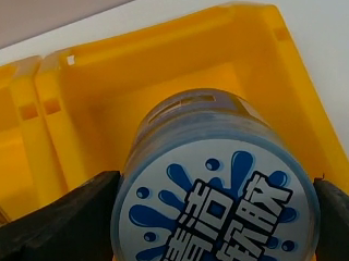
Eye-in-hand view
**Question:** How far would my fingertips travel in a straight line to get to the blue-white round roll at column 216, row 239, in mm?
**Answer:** 29mm.

